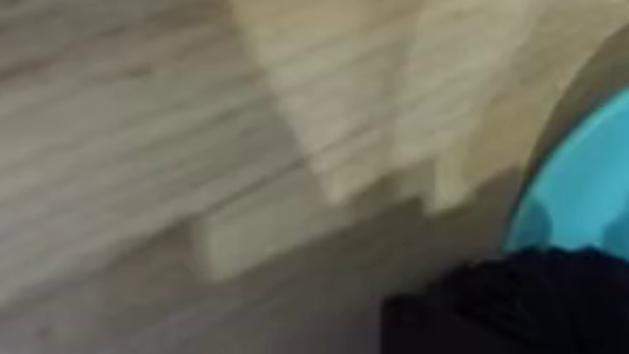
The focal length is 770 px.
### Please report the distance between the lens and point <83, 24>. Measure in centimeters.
10.1

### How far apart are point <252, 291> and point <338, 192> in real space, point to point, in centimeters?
2.5

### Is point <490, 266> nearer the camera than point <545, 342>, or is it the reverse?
point <545, 342>

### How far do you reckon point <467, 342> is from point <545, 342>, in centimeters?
2.0

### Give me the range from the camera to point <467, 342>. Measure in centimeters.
14.9

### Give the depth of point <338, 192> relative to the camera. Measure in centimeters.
14.7

